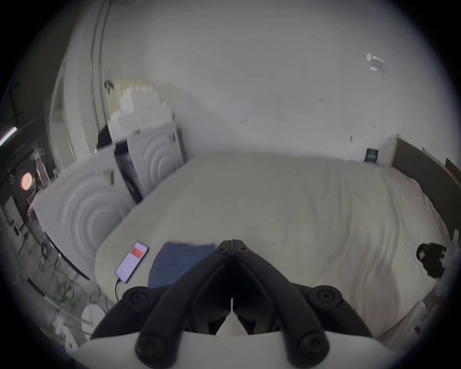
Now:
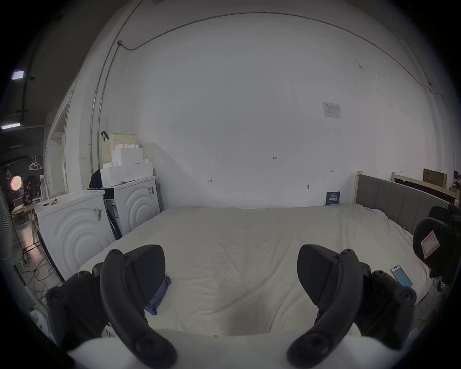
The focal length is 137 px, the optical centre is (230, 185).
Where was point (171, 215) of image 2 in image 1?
[200, 163]
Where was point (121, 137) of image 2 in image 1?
[130, 82]
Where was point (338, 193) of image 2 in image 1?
[376, 151]
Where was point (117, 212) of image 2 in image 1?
[134, 169]
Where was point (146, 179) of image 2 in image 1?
[165, 125]
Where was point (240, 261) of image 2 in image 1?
[308, 219]
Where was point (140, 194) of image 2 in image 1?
[160, 144]
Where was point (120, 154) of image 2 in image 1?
[131, 98]
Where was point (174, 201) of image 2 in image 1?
[199, 148]
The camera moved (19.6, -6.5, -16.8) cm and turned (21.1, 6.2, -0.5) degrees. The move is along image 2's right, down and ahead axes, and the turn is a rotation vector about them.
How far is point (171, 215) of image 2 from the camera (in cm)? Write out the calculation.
Same point in image 1: (200, 163)
Lens distortion: too large to triangulate
Estimated depth ≈ 112.1 cm
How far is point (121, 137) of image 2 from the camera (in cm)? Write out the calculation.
Same point in image 1: (130, 82)
Lens distortion: too large to triangulate
Estimated depth ≈ 103.8 cm
